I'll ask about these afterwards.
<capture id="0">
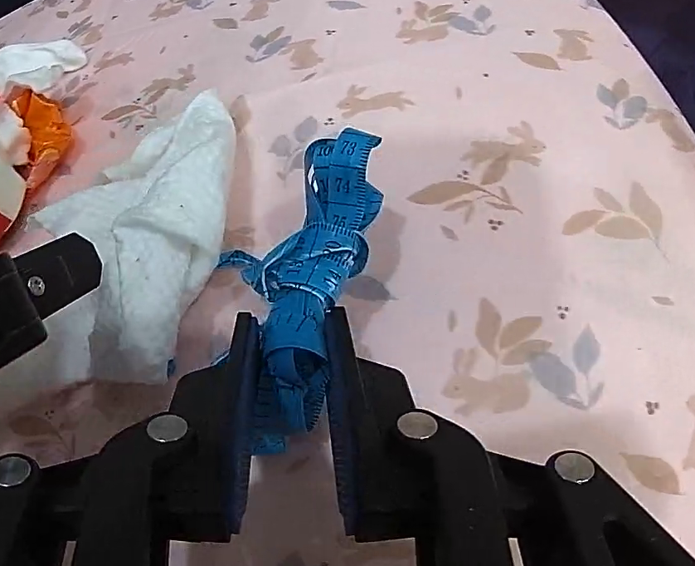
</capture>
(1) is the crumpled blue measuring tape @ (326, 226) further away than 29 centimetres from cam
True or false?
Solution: False.
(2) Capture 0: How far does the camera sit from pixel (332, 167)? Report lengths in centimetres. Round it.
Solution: 13 centimetres.
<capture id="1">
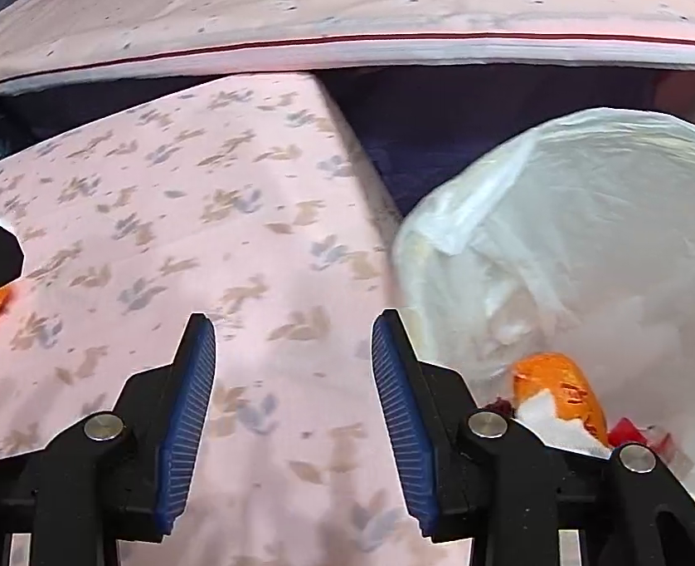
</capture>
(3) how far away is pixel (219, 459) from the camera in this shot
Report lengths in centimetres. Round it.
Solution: 24 centimetres.
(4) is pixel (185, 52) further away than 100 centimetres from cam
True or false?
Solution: False.
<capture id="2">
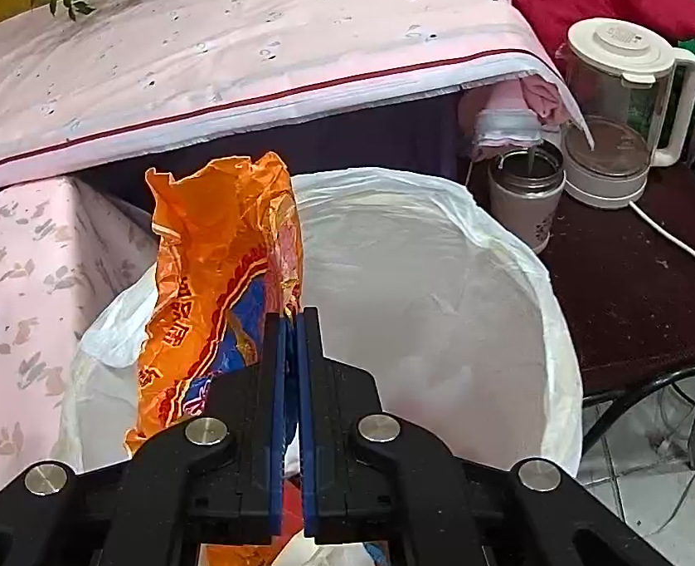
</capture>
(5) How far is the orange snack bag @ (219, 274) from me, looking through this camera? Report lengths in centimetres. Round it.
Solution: 14 centimetres.
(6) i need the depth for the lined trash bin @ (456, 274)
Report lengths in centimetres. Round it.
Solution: 29 centimetres.
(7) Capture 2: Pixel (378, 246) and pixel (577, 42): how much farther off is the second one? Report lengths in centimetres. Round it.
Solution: 19 centimetres.
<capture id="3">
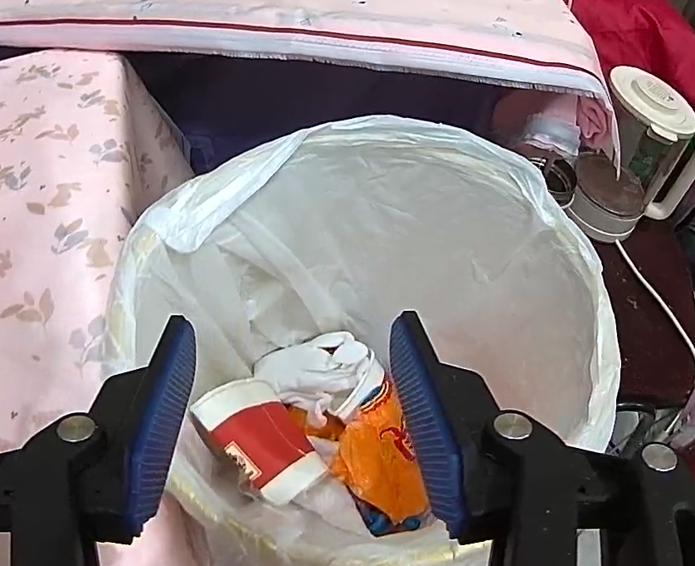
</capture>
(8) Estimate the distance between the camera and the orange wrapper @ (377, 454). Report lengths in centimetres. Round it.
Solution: 36 centimetres.
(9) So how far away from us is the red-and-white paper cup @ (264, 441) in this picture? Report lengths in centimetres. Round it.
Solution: 32 centimetres.
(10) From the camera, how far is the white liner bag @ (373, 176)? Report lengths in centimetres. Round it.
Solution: 33 centimetres.
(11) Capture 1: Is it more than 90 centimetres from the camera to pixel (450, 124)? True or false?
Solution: False.
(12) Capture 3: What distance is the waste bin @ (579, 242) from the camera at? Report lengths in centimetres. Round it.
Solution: 27 centimetres.
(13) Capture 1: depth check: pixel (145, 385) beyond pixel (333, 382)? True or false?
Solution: False.
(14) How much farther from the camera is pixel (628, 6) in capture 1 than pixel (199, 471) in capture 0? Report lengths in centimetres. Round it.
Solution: 29 centimetres.
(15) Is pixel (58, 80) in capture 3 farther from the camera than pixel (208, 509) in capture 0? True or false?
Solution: True.
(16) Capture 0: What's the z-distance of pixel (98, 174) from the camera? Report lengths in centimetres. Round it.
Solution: 21 centimetres.
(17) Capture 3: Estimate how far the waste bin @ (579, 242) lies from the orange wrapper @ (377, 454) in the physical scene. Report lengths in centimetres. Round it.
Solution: 20 centimetres.
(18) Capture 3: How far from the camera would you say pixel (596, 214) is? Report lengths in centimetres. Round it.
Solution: 65 centimetres.
